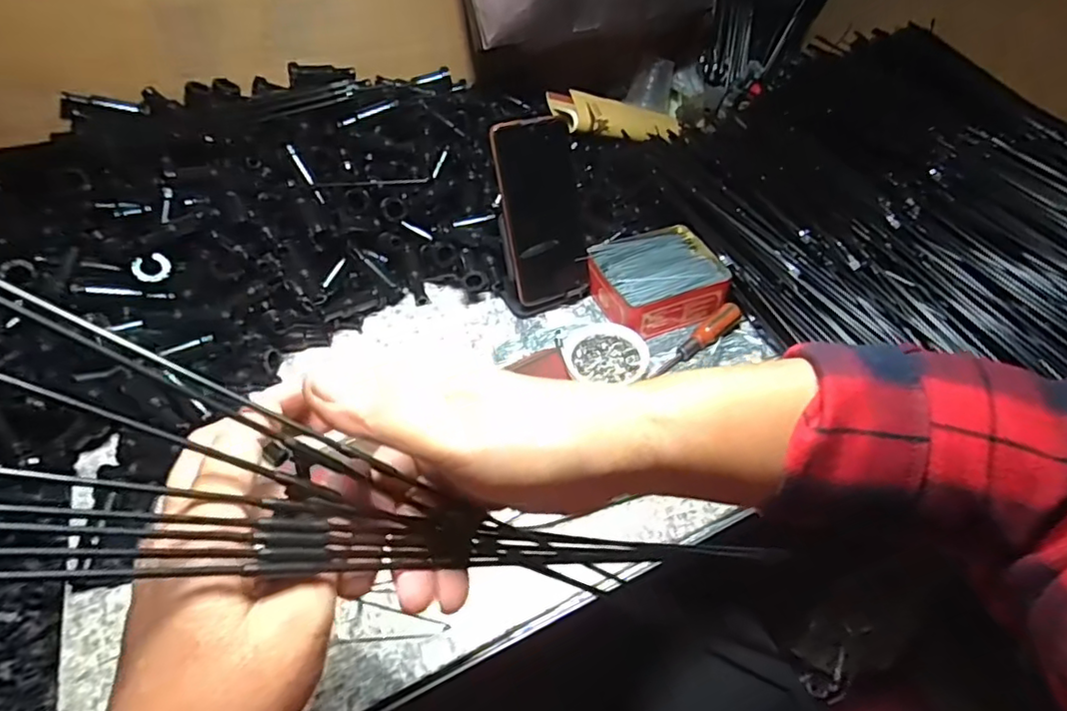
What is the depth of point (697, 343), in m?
0.558
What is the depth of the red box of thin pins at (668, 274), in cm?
60.0
